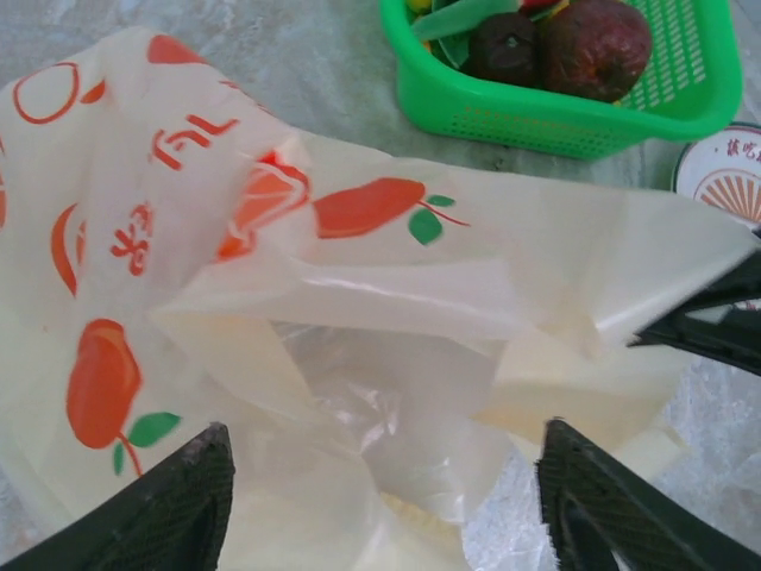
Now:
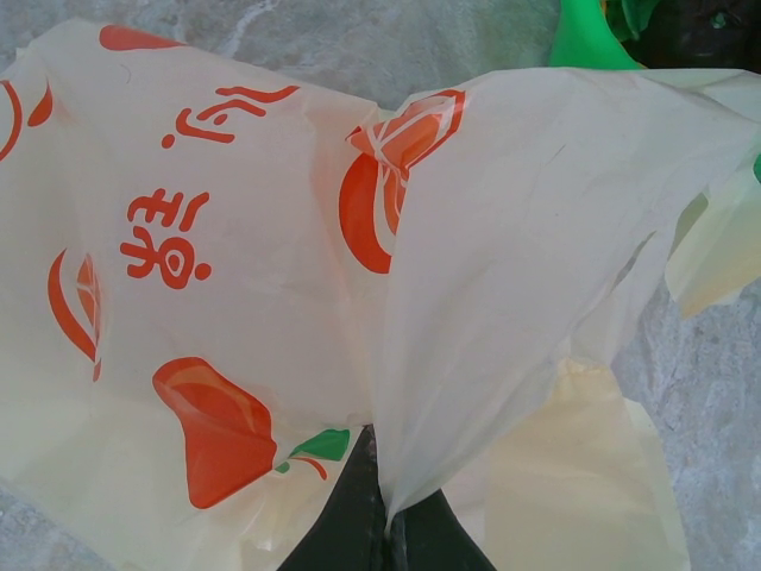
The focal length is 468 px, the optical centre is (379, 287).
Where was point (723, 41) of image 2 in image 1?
[519, 55]
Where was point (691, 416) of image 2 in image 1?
hidden
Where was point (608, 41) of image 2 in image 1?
[428, 55]
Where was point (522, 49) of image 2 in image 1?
[376, 86]
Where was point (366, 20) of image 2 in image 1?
[241, 80]
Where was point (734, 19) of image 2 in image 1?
[522, 39]
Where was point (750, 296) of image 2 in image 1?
hidden
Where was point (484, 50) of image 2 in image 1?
[345, 91]
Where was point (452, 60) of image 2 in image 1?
[320, 101]
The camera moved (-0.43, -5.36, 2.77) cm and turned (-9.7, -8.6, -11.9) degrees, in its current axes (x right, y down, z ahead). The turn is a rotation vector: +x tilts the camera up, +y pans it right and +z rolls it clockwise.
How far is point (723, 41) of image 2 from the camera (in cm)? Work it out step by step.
Same point in image 1: (519, 55)
Lens distortion: small
With the camera's turn undone = (519, 55) rotated by (9.7, 8.6, 11.9) degrees = (683, -25)
Shift in y = -25 − 41 = -66 px
Pixels from centre = -25 − 287 = -312 px
Depth = (focal length × move down − pixels from centre × move ahead) / shift = (468 × (-5.36) − (-312) × 2.77) / (-66) = (-2508.48 − (-864.24)) / (-66) = -1644.24 / (-66) = 24.9 cm
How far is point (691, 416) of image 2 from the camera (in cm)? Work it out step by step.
Same point in image 1: hidden, so can't triangulate
Estimated depth ≈ 29.9 cm
